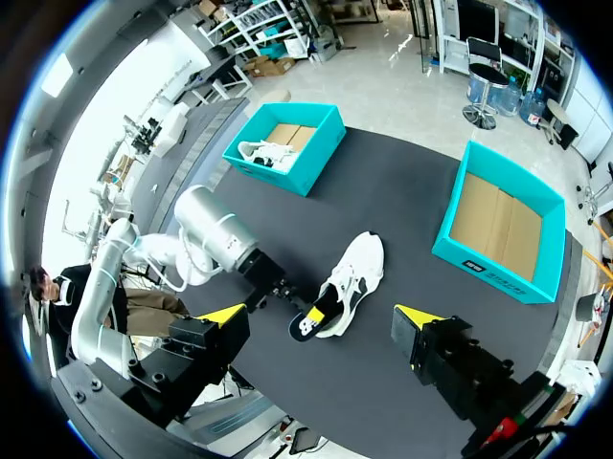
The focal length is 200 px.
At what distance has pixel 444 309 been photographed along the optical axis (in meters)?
0.421

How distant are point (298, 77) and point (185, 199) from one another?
298.2 cm

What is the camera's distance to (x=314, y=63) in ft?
7.692

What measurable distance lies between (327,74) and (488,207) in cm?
276.8

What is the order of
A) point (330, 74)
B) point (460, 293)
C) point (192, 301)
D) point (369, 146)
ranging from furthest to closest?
point (330, 74) > point (192, 301) > point (369, 146) > point (460, 293)

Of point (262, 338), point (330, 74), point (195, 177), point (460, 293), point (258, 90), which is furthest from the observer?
point (258, 90)

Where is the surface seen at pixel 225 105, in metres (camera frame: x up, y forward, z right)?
(0.986, 1.167, -0.729)

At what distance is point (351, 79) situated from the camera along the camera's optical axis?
6.342 feet

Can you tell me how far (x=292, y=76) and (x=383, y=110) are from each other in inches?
70.28

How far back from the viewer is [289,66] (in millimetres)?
2490

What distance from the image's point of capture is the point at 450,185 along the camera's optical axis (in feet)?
1.643

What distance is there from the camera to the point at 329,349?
1.606 ft

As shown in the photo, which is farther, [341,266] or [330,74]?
[330,74]

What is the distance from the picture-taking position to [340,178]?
0.629 metres

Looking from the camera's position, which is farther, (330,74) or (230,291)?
(330,74)

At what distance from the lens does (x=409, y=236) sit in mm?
507

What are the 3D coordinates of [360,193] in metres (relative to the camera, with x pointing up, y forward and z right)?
(0.126, 0.591, 0.117)

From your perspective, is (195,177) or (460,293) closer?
(460,293)

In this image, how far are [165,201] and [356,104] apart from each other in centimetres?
196.1

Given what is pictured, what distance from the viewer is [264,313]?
58.3 centimetres

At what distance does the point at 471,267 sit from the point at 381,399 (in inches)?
16.55

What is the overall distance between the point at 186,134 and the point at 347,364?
1933 millimetres

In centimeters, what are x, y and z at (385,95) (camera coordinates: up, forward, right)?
(150.0, 169.1, 68.1)
